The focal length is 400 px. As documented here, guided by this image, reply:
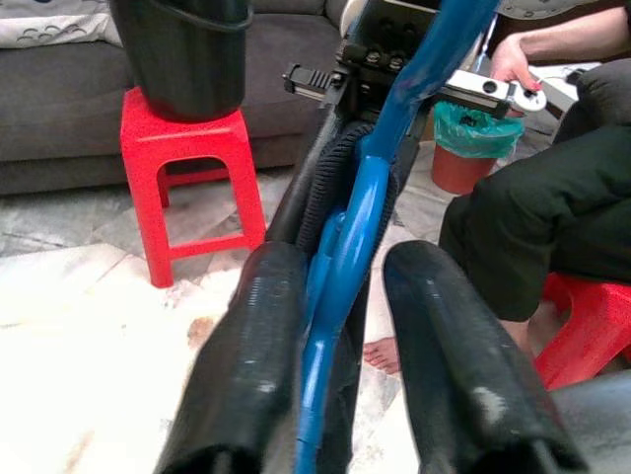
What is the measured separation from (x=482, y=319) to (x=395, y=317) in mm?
25

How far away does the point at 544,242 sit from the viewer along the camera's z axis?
1.898ft

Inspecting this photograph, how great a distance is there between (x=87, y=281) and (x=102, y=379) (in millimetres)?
303

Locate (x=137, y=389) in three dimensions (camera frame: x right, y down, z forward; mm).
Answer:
(-400, 332, 877)

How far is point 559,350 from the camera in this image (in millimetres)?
724

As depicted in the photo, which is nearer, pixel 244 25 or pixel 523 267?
pixel 523 267

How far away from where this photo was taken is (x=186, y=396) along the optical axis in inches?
2.77

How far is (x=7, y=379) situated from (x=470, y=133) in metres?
1.374

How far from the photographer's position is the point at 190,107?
886 millimetres

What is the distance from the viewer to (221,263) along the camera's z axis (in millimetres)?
1151

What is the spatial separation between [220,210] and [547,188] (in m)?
0.996

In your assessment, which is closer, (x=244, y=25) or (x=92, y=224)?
(x=244, y=25)

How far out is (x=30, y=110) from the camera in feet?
3.286

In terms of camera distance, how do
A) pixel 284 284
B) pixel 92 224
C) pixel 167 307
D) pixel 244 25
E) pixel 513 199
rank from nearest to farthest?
pixel 284 284 → pixel 513 199 → pixel 244 25 → pixel 167 307 → pixel 92 224

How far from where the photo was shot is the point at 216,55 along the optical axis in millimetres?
818

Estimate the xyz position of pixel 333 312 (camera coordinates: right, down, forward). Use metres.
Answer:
(0.004, 0.020, 0.106)

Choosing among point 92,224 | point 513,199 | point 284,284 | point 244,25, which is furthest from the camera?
point 92,224

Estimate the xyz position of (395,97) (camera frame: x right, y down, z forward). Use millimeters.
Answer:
(20, -37, 103)

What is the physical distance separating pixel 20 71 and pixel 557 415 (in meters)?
1.286

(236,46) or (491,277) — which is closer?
(491,277)

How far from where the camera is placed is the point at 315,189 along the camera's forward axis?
13.4 centimetres

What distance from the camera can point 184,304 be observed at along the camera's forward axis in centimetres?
103.9

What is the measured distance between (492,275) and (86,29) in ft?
3.961
